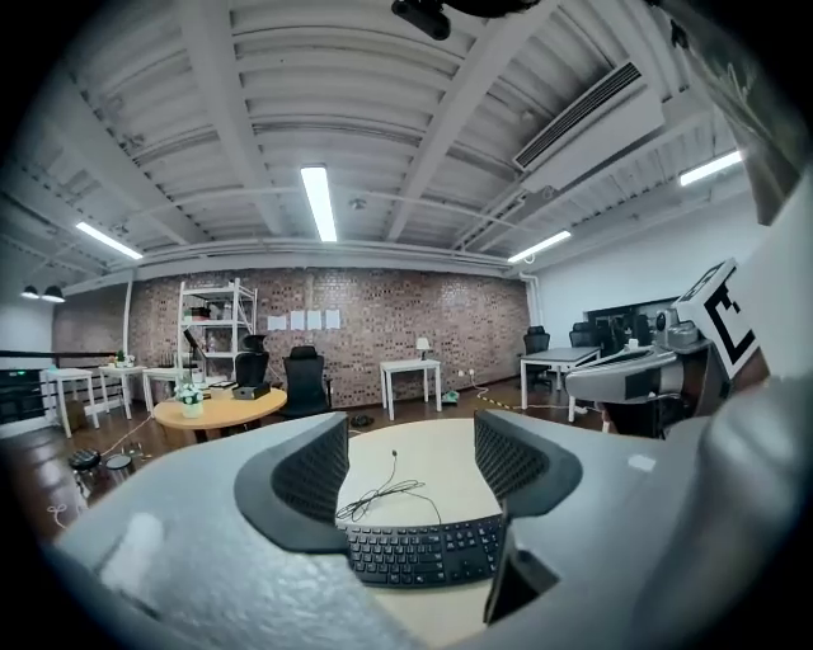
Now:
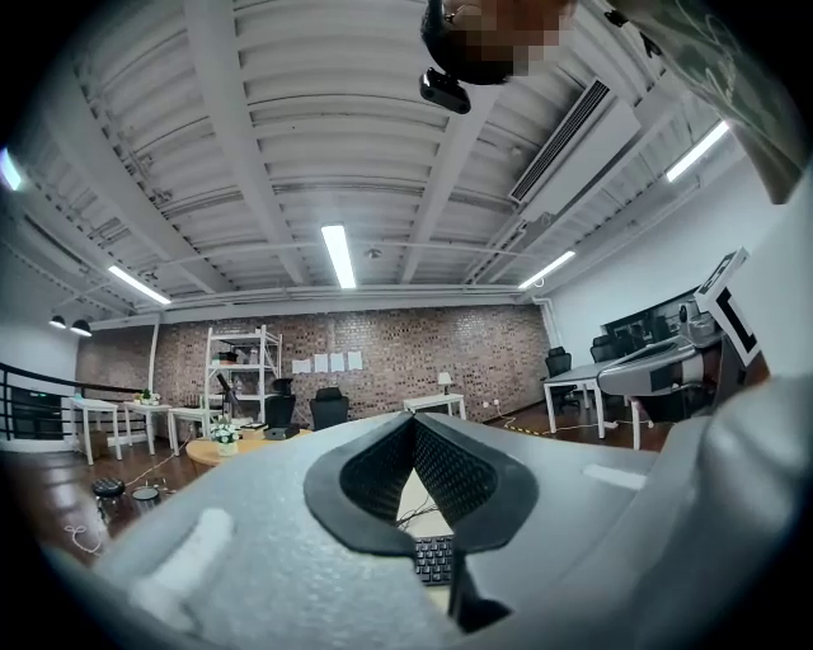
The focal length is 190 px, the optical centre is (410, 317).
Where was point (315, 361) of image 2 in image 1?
[291, 318]
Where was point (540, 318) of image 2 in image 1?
[524, 294]
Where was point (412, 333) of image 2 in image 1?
[394, 295]
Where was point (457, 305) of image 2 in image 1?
[444, 271]
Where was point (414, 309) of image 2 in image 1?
[398, 270]
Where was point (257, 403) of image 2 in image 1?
[230, 360]
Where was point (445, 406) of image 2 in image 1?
[421, 372]
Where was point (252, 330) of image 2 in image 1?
[226, 284]
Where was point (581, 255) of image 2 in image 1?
[576, 238]
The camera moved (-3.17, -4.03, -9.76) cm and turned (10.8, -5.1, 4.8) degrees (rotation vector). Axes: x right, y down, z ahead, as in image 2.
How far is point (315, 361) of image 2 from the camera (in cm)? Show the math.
In image 1: (291, 318)
Lens distortion: too large to triangulate
Depth by eye ≈ 285.5 cm
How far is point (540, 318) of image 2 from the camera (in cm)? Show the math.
In image 1: (524, 294)
Lens distortion: too large to triangulate
Depth by eye ≈ 419.6 cm
